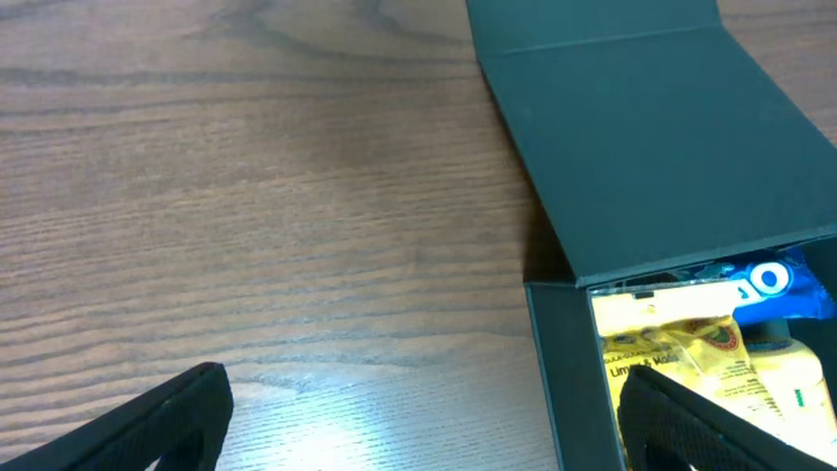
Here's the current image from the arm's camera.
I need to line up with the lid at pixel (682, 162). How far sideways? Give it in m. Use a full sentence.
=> To be in line with the lid at pixel (682, 162), the fingertips should slide 0.158m right.
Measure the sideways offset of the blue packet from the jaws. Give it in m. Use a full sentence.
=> For the fingers to line up with the blue packet, the hand should shift 0.233m right.
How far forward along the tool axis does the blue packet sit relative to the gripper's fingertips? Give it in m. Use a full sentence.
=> The axial distance from the jaws to the blue packet is 0.158m.
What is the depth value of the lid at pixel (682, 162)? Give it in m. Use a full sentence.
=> Seen from the camera, the lid at pixel (682, 162) lies at a depth of 0.255m.
